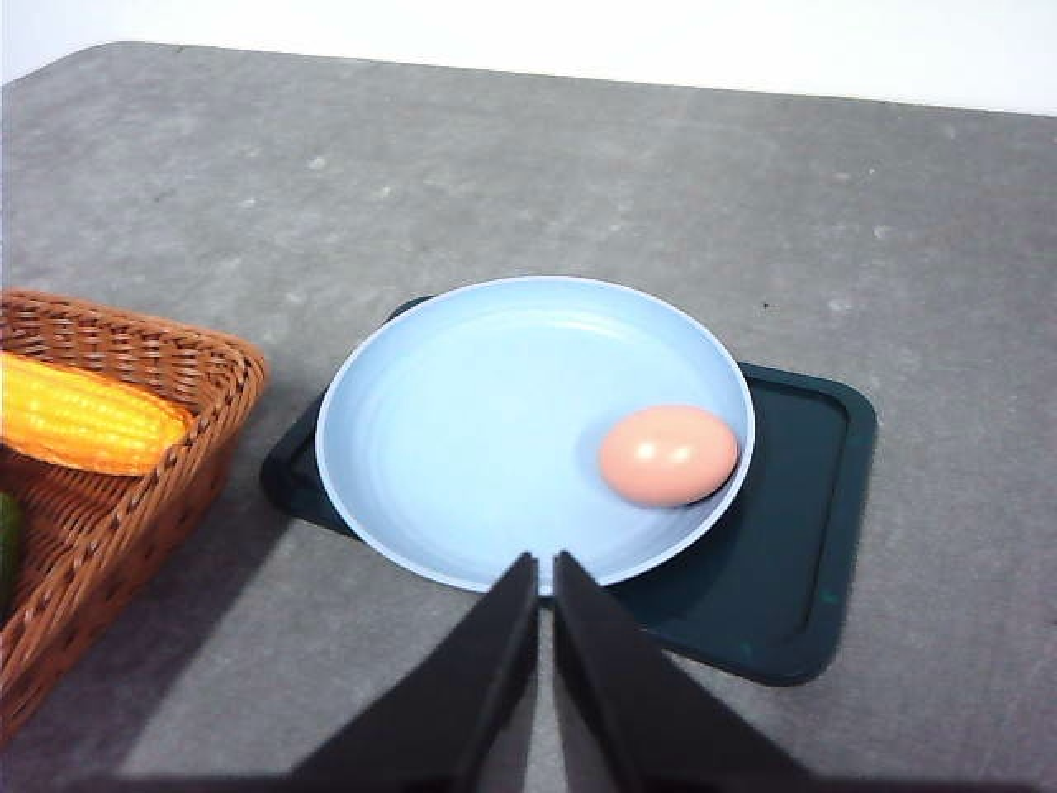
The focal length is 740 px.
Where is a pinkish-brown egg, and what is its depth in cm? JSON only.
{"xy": [669, 453], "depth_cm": 30.2}
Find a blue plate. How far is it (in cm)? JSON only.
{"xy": [478, 430], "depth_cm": 36.5}
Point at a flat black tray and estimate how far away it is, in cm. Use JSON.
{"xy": [793, 544], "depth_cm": 31.4}
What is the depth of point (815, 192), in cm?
51.6
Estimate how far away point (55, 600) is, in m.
0.247
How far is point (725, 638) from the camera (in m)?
0.284
